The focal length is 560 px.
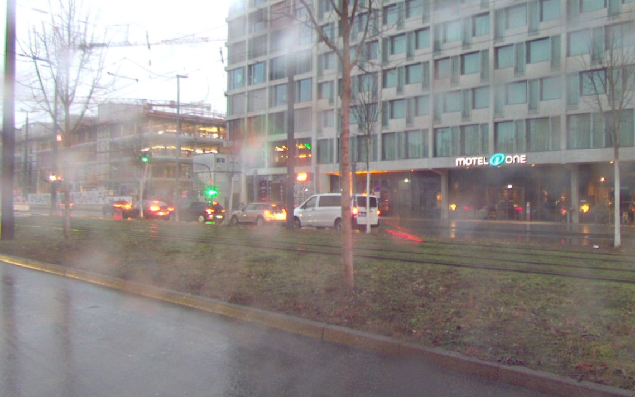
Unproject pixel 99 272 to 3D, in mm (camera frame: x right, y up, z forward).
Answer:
(-3721, -1239, 10213)

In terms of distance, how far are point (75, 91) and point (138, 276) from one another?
7.67m

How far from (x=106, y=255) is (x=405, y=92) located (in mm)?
37160

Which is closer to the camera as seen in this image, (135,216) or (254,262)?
(254,262)

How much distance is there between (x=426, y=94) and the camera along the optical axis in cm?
4568

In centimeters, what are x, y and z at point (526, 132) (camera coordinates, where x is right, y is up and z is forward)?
(1530, 471, 3905)

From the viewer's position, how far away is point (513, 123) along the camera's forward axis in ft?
130

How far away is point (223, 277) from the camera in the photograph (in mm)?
9507

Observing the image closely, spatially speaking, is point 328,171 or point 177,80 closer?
point 177,80

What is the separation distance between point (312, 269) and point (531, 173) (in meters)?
34.4

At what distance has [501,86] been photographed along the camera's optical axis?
1592 inches

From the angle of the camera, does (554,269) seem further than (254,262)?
No

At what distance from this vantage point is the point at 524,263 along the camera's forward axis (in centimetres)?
1060

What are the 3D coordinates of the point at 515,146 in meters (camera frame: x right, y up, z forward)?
(14.70, 3.72, 39.64)

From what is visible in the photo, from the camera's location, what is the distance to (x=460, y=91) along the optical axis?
142 ft

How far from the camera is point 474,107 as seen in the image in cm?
4260

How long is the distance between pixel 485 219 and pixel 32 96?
35846mm

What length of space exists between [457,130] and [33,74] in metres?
34.1

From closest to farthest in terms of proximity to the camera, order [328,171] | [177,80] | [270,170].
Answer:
1. [177,80]
2. [328,171]
3. [270,170]

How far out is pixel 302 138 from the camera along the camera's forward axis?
199 feet

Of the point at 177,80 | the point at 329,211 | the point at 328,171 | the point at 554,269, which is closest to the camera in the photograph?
the point at 554,269

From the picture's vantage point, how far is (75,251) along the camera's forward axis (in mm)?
14903

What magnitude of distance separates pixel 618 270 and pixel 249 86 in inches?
2450
